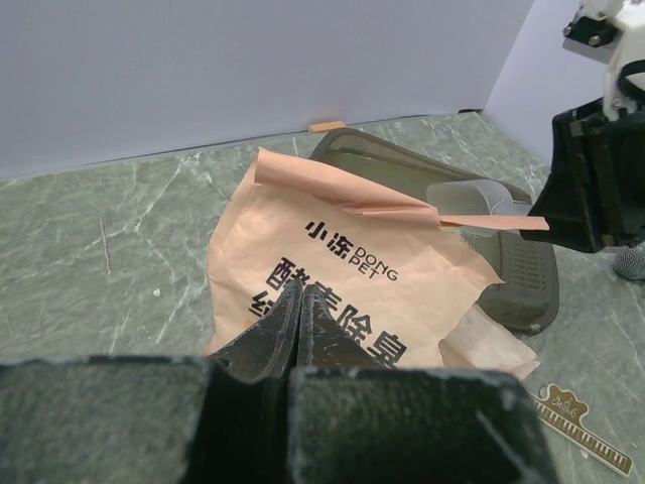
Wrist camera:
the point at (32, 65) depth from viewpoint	509 mm
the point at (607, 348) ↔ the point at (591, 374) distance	58 mm
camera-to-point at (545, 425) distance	421 mm
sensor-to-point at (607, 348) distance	507 mm
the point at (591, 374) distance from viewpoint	475 mm
